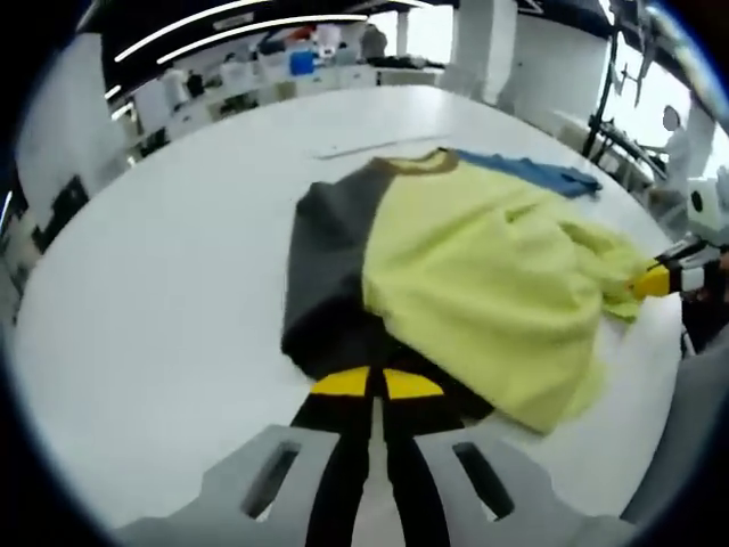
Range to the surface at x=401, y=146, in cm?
35.2 centimetres
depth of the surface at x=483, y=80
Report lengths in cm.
258.5 centimetres
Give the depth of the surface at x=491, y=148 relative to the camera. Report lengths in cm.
37.8 centimetres
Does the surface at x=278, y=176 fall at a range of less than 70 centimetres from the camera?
Yep
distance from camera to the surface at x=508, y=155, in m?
0.366 metres
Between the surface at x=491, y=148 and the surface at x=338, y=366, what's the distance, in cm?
44.7 centimetres
